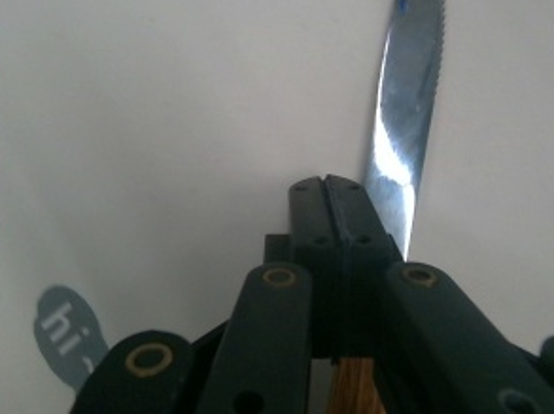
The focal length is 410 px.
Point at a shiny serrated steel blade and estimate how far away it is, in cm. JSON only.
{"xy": [411, 55], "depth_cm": 11.7}
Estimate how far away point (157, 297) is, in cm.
11.5
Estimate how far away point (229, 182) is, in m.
0.12
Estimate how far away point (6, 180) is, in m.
0.12
